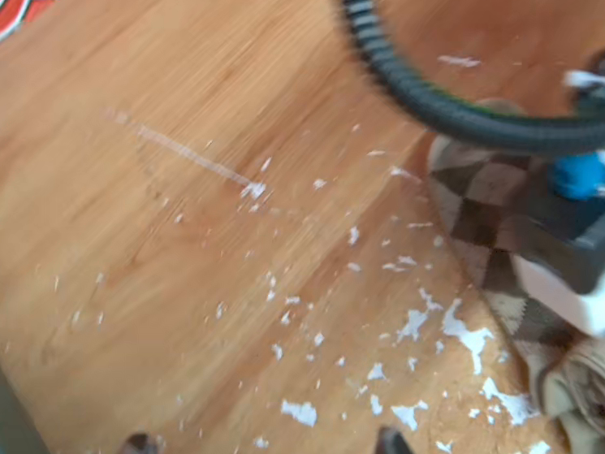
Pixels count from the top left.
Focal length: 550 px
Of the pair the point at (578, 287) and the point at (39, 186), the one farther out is the point at (39, 186).
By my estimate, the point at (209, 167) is 39.7 centimetres from the camera.
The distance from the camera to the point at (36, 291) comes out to 37.1 centimetres.
